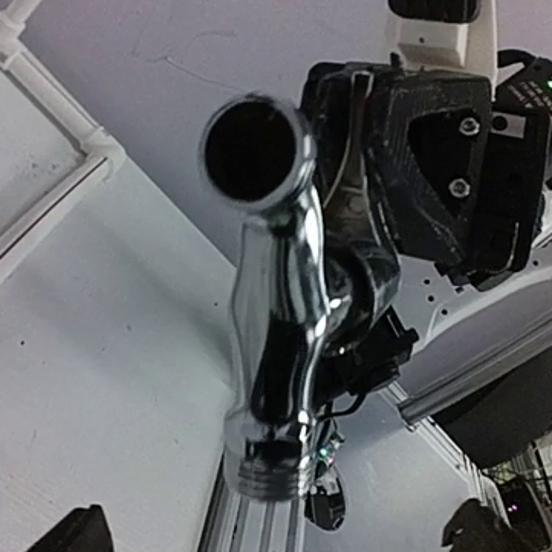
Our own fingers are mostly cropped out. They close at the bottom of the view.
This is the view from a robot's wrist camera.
How far are the pincers' tips from the spout at pixel (x=257, y=146)? Round it.
=> 3 inches
